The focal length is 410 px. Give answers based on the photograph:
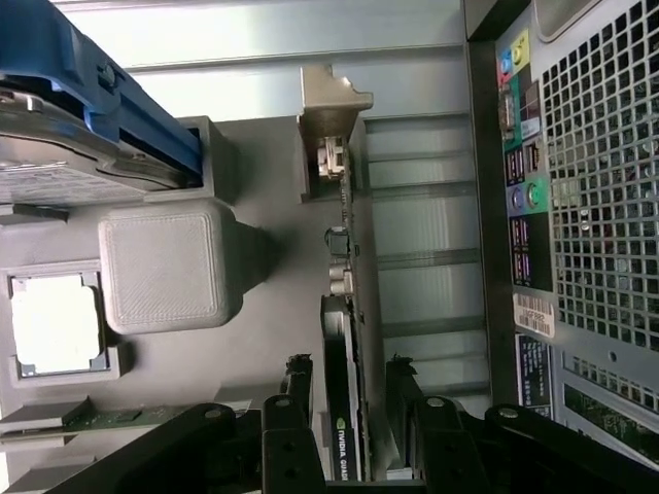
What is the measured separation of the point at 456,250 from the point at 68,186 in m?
0.19

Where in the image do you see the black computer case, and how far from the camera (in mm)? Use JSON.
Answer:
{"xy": [608, 205], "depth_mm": 143}

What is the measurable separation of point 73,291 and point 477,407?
0.23 m

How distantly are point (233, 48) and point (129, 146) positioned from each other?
133 millimetres

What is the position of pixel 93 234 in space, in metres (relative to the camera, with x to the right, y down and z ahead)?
(-0.130, -0.010, 0.223)

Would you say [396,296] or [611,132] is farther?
[396,296]

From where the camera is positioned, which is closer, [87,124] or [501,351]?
[87,124]

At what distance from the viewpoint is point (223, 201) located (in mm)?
202

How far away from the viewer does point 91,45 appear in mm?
94

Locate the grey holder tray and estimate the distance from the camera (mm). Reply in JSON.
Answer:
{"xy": [165, 257], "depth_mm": 87}

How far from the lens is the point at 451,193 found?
23.2 centimetres

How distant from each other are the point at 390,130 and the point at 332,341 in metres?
0.13

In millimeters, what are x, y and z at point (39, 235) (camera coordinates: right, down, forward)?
(-160, -9, 222)

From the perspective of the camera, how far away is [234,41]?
22.9cm

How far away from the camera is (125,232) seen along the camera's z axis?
0.285ft

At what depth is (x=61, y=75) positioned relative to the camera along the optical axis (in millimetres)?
81

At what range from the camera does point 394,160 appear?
232mm

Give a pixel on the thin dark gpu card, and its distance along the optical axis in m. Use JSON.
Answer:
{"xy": [342, 391], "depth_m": 0.154}

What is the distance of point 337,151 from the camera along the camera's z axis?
14.9cm

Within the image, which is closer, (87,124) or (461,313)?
(87,124)
